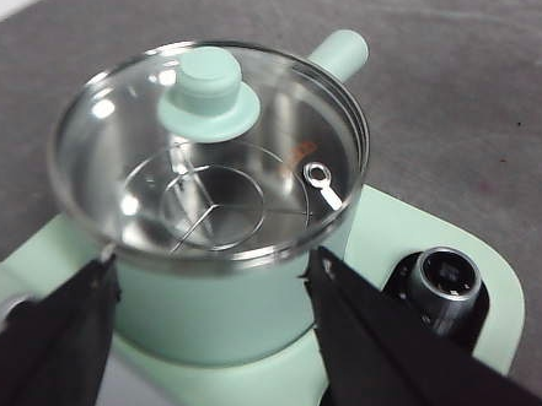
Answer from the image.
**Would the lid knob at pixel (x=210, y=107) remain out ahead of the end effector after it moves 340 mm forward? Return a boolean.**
false

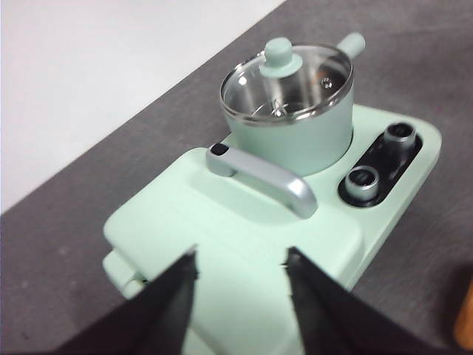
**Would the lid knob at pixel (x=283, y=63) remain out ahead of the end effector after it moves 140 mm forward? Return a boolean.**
true

